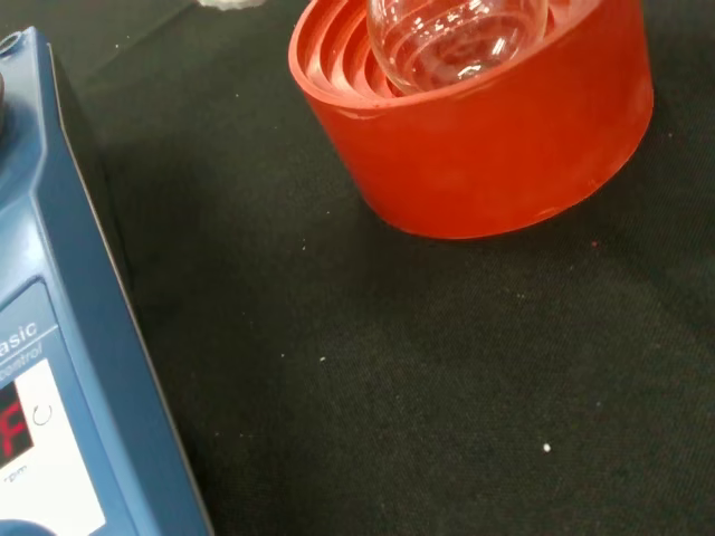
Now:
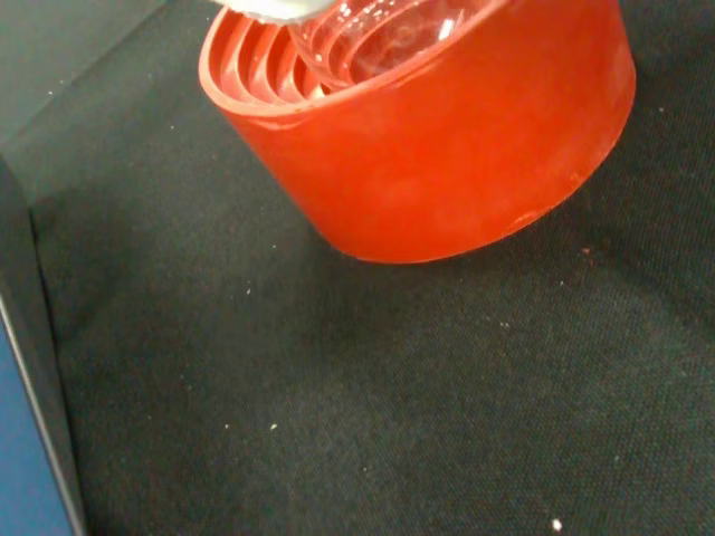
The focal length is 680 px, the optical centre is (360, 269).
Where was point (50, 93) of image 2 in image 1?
[117, 46]
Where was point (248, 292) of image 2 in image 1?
[303, 248]
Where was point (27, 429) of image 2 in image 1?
[132, 336]
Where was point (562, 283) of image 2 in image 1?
[572, 267]
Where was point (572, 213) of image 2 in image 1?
[586, 212]
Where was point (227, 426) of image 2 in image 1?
[282, 355]
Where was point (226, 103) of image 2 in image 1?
[313, 91]
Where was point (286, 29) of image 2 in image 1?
[361, 28]
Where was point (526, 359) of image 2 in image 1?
[536, 324]
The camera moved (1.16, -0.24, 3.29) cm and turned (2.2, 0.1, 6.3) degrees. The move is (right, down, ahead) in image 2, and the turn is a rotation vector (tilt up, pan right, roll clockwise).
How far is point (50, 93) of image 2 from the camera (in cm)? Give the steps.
Same point in image 1: (117, 46)
Lens distortion: small
Corrected for the turn = (117, 46) rotated by (-2.2, -0.1, -6.3) degrees = (97, 102)
Shift in x = 97 − 50 = 47 px
Pixels from centre = 97 − 360 = -263 px
Depth = (focal length × move right − pixels from centre × move ahead) ÷ shift = (680 × 1.16 − (-263) × 3.29) ÷ 47 = (788.8 − (-865.27)) ÷ 47 = 1654.07 ÷ 47 = 35.2 cm
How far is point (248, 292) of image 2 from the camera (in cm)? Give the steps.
Same point in image 1: (303, 248)
Lens distortion: small
Corrected for the turn = (303, 248) rotated by (-2.2, -0.1, -6.3) degrees = (301, 281)
Shift in x = 301 − 248 = 53 px
Pixels from centre = 301 − 360 = -59 px
Depth = (focal length × move right − pixels from centre × move ahead) ÷ shift = (680 × 1.16 − (-59) × 3.29) ÷ 53 = (788.8 − (-194.11)) ÷ 53 = 982.91 ÷ 53 = 18.5 cm
